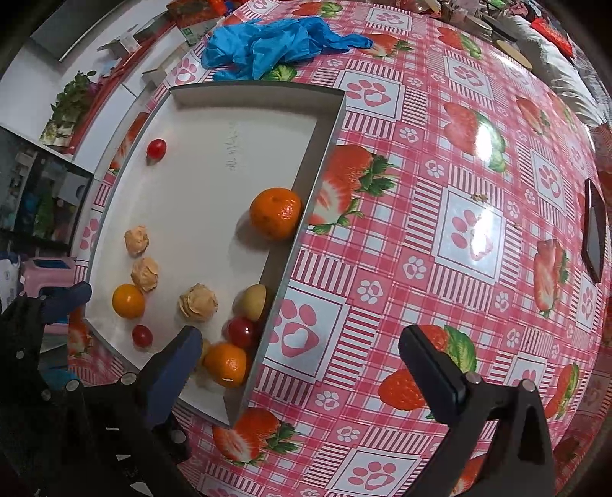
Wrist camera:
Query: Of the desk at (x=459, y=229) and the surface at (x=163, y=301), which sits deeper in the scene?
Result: The surface at (x=163, y=301), by depth.
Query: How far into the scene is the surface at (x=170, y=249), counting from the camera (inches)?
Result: The camera is 7.9in from the surface at (x=170, y=249).
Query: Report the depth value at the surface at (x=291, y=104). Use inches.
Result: Close to 7.7in.
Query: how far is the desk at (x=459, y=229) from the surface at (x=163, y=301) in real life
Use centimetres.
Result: Straight line: 27.6cm.
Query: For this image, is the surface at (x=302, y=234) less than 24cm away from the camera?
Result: Yes.
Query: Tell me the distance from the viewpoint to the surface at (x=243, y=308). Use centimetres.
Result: 16.5cm from the camera.
